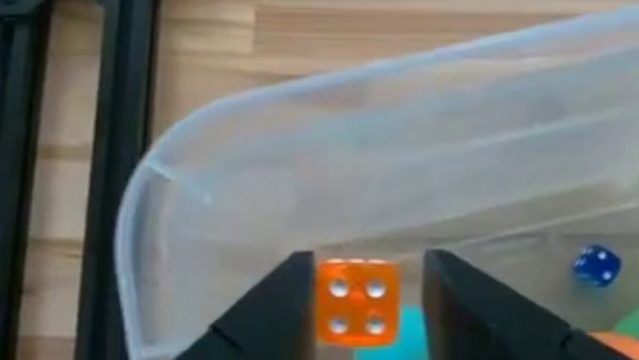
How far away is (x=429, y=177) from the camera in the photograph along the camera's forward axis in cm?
28.5

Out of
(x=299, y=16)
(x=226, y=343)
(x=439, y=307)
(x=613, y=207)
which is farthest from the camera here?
(x=299, y=16)

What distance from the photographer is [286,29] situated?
0.300 metres

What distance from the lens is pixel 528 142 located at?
28.6 centimetres

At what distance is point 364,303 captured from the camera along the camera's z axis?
0.110 metres

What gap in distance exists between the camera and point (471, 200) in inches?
11.14

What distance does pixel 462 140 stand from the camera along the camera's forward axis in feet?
0.944

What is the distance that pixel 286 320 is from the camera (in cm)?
7.7

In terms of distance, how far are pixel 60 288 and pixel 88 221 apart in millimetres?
34

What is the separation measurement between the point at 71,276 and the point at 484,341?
24.6 centimetres

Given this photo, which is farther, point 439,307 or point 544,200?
point 544,200

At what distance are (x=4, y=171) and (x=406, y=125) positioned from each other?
0.183 meters

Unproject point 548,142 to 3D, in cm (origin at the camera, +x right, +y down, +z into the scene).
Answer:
(10.6, -1.7, 28.6)

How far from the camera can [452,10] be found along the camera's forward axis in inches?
11.78

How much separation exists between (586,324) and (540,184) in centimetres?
6.4

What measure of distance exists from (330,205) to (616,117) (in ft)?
0.458

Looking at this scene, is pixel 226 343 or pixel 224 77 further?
pixel 224 77

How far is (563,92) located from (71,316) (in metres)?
0.248

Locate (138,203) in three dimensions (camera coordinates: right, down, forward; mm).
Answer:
(-41, 5, 139)

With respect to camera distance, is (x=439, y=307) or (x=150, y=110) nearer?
(x=439, y=307)

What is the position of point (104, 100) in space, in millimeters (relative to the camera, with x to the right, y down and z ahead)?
(-97, -36, 278)

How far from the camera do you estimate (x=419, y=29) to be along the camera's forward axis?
0.298m

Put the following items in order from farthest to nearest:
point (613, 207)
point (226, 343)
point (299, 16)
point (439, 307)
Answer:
point (299, 16) → point (613, 207) → point (439, 307) → point (226, 343)
